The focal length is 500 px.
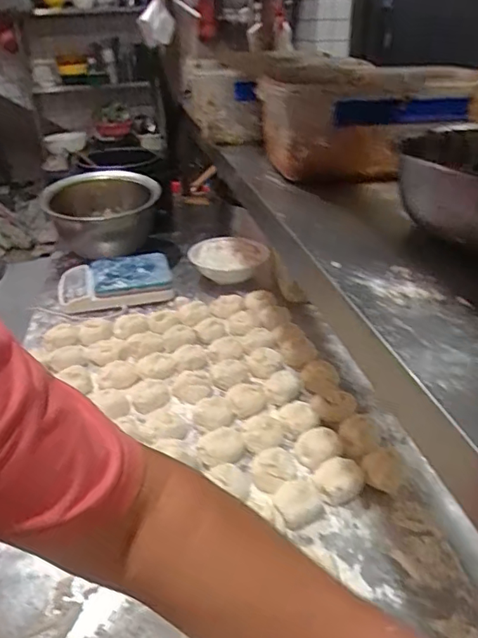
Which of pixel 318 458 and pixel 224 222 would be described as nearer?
pixel 318 458

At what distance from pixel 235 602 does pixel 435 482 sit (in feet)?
1.200

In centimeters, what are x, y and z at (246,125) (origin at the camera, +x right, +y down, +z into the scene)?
(1.1, -29.5, 76.5)

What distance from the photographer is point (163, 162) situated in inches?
55.24

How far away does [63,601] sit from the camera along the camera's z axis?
0.474 m

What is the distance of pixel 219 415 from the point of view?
0.659 meters

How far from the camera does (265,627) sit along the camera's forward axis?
298mm

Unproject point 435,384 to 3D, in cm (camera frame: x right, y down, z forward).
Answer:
(11.1, 3.7, 28.5)

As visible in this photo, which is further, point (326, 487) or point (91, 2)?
point (91, 2)

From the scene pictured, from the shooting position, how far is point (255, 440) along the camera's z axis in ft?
2.050

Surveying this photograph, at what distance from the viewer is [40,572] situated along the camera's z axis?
1.629ft

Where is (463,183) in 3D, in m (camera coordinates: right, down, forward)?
(0.169, -0.102, 0.380)

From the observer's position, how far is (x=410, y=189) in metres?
0.439

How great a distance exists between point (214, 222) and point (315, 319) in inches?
17.27

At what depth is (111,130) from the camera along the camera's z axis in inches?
88.36

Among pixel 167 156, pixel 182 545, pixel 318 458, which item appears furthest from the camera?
pixel 167 156

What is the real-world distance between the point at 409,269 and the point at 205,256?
62.5cm

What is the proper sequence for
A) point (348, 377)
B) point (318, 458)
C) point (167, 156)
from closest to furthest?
point (318, 458)
point (348, 377)
point (167, 156)

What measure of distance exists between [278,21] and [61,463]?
3.625 ft

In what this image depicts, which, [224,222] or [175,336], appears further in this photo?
[224,222]

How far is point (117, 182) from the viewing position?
1108 mm

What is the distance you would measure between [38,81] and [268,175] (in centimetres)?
188.5

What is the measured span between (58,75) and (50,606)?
6.795ft
